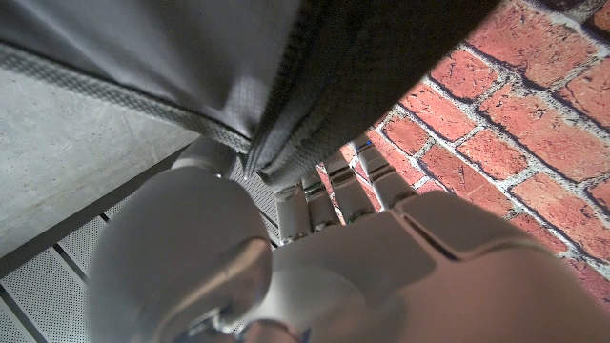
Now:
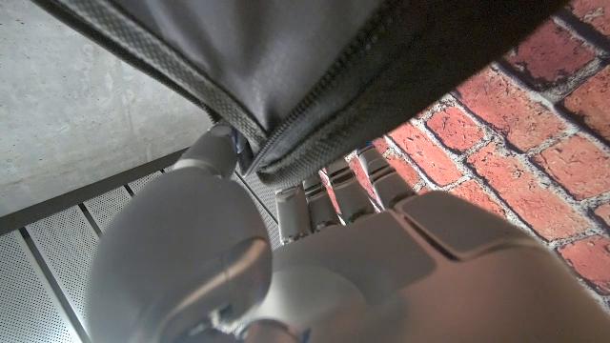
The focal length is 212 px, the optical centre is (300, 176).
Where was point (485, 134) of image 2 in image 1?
[499, 75]
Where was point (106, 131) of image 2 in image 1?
[108, 141]
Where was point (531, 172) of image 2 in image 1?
[555, 110]
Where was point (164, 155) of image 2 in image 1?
[169, 155]
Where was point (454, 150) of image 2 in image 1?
[463, 99]
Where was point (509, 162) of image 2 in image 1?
[528, 102]
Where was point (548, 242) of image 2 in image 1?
[577, 183]
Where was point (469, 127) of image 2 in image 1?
[479, 70]
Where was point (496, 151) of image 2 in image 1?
[512, 92]
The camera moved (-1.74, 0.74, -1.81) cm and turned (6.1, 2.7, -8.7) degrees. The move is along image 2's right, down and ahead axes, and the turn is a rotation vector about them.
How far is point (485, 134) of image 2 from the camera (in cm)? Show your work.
Same point in image 1: (499, 75)
Lens distortion: small, but non-square pixels can throw off triangulation
Depth ≈ 37.0 cm
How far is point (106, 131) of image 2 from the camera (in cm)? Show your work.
Same point in image 1: (108, 141)
Lens distortion: small
Without the rotation = (108, 141) rotated by (-6.1, -2.7, 8.7) degrees = (99, 133)
Shift in x = 99 - 106 = -7 px, too small to triangulate
Depth ≈ 100.5 cm
